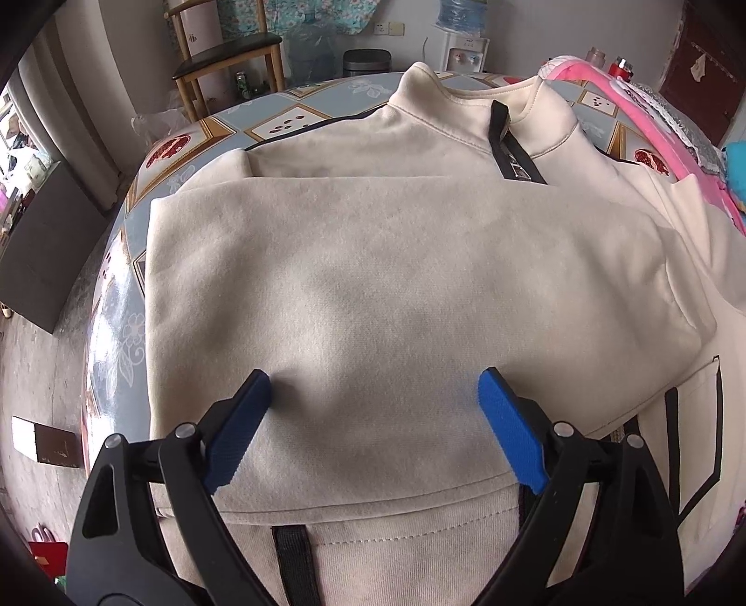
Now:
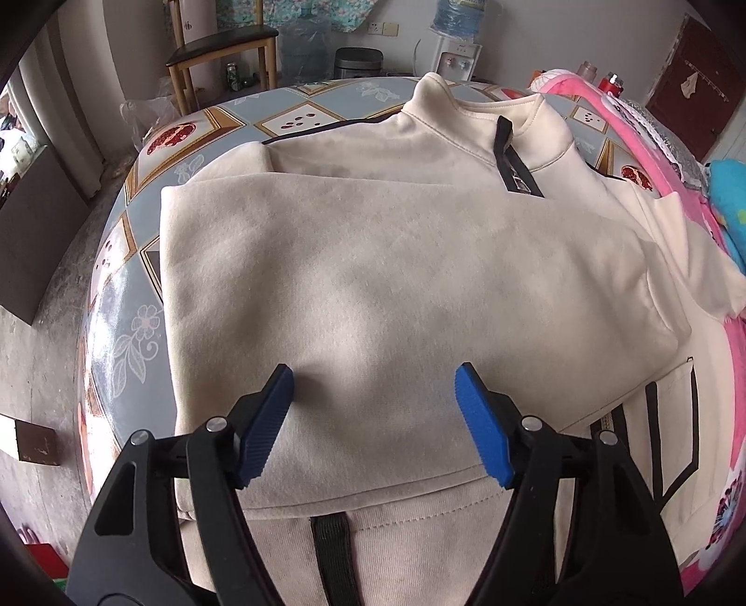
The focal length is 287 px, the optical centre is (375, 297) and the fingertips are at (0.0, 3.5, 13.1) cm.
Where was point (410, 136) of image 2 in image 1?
[395, 129]
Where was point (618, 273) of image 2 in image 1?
[632, 264]
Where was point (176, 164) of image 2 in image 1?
[169, 175]
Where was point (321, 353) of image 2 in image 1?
[287, 360]
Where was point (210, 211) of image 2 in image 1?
[189, 221]
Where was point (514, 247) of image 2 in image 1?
[509, 240]
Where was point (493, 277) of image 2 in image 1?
[484, 274]
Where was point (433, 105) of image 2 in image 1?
[420, 95]
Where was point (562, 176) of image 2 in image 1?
[567, 162]
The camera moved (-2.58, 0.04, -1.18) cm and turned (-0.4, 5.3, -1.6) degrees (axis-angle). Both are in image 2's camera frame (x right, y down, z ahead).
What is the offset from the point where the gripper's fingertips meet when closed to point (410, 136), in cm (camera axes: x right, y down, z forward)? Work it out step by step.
In image 1: (395, 129)
Lens distortion: significant, but it mostly cancels in the depth
Corrected for the turn = (395, 129) rotated by (0.4, -5.3, 1.6) degrees = (373, 127)
Shift in x = 373 - 410 = -37 px
Pixels from centre = 373 - 375 = -2 px
Depth = (focal length · move right - pixels from centre · move ahead) / shift = (287 · (-2.58) - (-2) · (-1.18)) / (-37) = (-740.46 - 2.36) / (-37) = -742.82 / (-37) = 20.1 cm
Right of the camera ≈ 2.8 cm
Down from the camera ≈ -12.7 cm
Offset = (right, down, depth) - fingertips = (2.8, -12.7, 20.1) - (0.0, 3.5, 13.1) = (2.8, -16.2, 7.0) cm
Between the fingers? no
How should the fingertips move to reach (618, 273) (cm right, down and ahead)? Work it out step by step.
In image 1: (632, 264)
Lens distortion: significant, but it mostly cancels in the depth
Corrected for the turn = (632, 264) rotated by (0.4, -5.3, 1.6) degrees = (589, 271)
Shift in x = 589 - 618 = -29 px
Pixels from centre = 589 - 375 = 214 px
Depth = (focal length · move right - pixels from centre · move ahead) / shift = (287 · (-2.58) - 214 · (-1.18)) / (-29) = (-740.46 - (-252.52)) / (-29) = -487.94 / (-29) = 16.8 cm
Right of the camera ≈ 19.5 cm
Down from the camera ≈ -1.9 cm
Offset = (right, down, depth) - fingertips = (19.5, -1.9, 16.8) - (0.0, 3.5, 13.1) = (19.5, -5.4, 3.7) cm
Between the fingers? no
